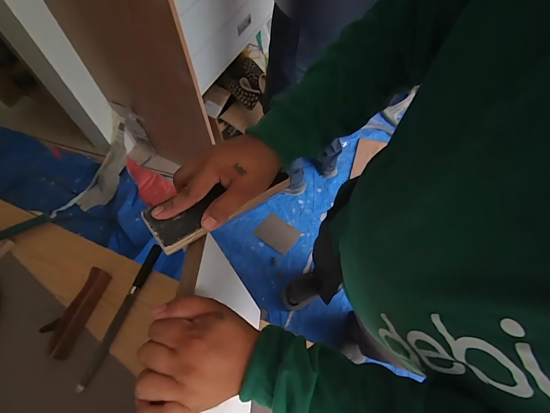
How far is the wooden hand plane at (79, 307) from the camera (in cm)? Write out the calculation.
Edge pixels: (97, 267), (48, 354)
Real span ≈ 22.5 cm
Span in pixels = √((97 - 48)² + (354 - 267)²) = 100 px
Focal length ≈ 310 px
Distance = focal length · real span / span in pixels = 310 · 22.5 / 100 = 69.8 cm
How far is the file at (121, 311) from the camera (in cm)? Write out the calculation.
Edge pixels: (159, 246), (79, 393)
Real span ≈ 38.2 cm
Span in pixels = √((159 - 79)² + (393 - 246)²) = 167 px
Distance = focal length · real span / span in pixels = 310 · 38.2 / 167 = 70.9 cm
